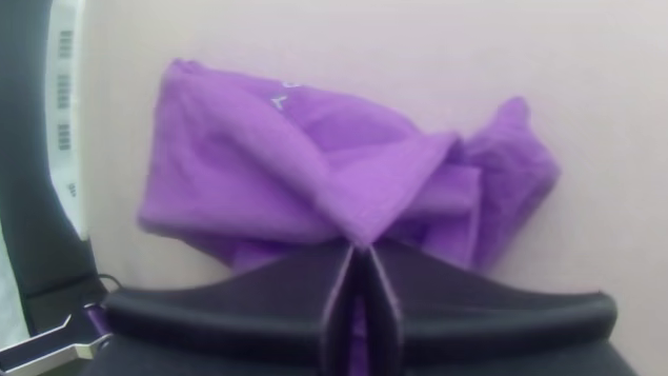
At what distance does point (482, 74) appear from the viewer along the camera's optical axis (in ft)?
0.578

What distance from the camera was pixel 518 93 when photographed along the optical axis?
0.550 feet

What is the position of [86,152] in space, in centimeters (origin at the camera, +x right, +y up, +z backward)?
(-47.1, 5.2, -56.7)

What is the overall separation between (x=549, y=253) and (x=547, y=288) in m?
0.023

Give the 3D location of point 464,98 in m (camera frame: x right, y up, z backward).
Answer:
(0.072, 0.048, -0.185)

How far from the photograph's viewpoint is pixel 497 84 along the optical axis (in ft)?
0.568

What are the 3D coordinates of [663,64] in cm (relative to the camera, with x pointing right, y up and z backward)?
(16.5, 5.7, -11.7)

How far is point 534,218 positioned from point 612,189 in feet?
0.157

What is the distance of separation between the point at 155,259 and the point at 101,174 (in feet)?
0.669

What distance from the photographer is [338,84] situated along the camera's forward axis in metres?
0.228

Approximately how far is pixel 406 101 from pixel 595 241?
0.455 feet

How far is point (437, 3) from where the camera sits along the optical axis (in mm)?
179

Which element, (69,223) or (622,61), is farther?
(69,223)

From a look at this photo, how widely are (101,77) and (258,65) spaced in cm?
37.7

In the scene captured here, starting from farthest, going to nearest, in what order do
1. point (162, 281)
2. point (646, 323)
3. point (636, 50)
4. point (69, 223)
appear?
point (69, 223) → point (162, 281) → point (646, 323) → point (636, 50)

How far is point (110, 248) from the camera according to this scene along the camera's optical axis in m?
0.584

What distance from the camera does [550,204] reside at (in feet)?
0.561

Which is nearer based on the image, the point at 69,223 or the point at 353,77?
the point at 353,77

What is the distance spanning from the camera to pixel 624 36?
126 millimetres

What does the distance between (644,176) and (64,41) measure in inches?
46.83

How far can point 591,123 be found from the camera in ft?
0.488

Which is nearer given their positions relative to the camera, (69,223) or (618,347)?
(618,347)

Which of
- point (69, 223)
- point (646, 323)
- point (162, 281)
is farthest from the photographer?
point (69, 223)
